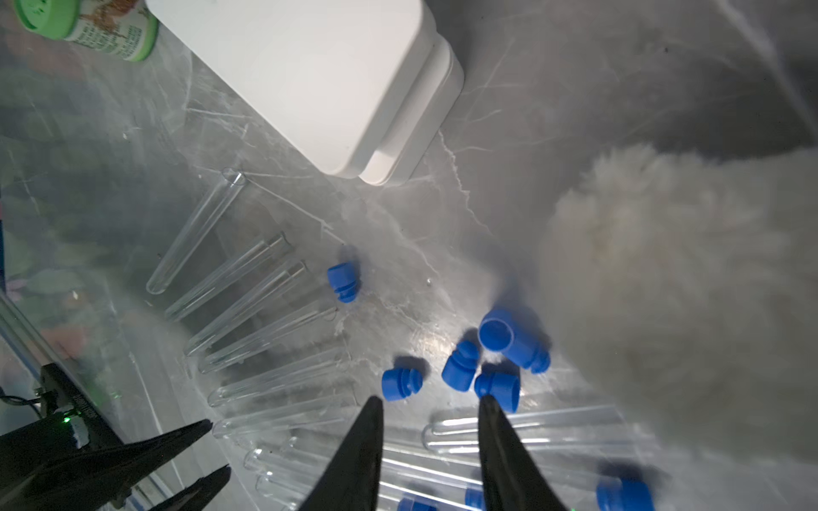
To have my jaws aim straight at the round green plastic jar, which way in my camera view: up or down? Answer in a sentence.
To aim directly at the round green plastic jar, the end effector must shift, in its own camera frame, up.

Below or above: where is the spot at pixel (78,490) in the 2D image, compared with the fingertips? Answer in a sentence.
In the 2D image, the spot at pixel (78,490) is below the fingertips.

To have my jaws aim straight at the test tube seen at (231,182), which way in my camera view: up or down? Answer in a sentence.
To aim directly at the test tube seen at (231,182), the end effector must shift, in its own camera frame, up.

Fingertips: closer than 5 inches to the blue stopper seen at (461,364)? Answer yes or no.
yes

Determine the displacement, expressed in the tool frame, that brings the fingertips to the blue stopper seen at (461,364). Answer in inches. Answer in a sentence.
The TCP reaches the blue stopper seen at (461,364) after a tool-frame translation of 0.7 inches right, 1.0 inches down and 1.7 inches forward.

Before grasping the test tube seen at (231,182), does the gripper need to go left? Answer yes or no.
yes

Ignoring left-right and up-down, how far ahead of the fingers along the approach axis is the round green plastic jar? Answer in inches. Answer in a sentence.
The forward offset of the round green plastic jar from the gripper's fingertips along the approach axis is 7.2 inches.

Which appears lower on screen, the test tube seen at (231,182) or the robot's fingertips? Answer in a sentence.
The robot's fingertips are lower in the photo.

